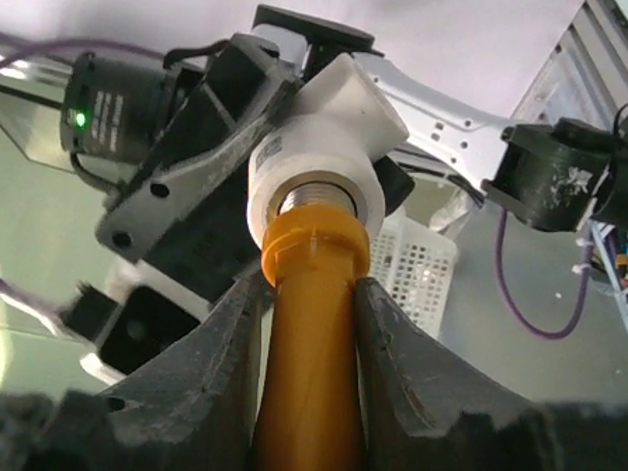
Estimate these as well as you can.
Query: Not the pixel distance, the real one: how far is the spot at <183, 191> from the spot at <337, 319> in inches?
Result: 4.2 inches
Query: Which of the spot at <121, 134> or the spot at <337, 319> is the shorter distance from the camera?
Result: The spot at <337, 319>
Query: Determine whether the spot at <530, 26> or the spot at <312, 156> is closer to the camera.
Result: The spot at <312, 156>
Query: What is the distance between the camera and the spot at <453, 4> in inches?
Result: 28.4 inches
